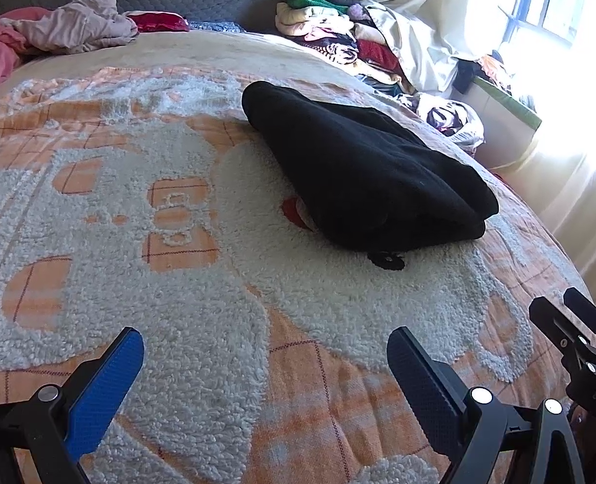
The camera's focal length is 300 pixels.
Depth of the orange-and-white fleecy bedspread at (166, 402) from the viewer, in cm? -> around 10.7 cm
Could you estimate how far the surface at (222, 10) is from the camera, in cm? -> around 147.0 cm
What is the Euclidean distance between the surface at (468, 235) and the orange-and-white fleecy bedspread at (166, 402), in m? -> around 0.293 m
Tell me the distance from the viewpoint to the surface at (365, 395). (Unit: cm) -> around 13.9 cm
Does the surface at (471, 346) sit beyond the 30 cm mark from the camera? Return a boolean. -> false
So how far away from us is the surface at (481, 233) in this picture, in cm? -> around 27.6 cm
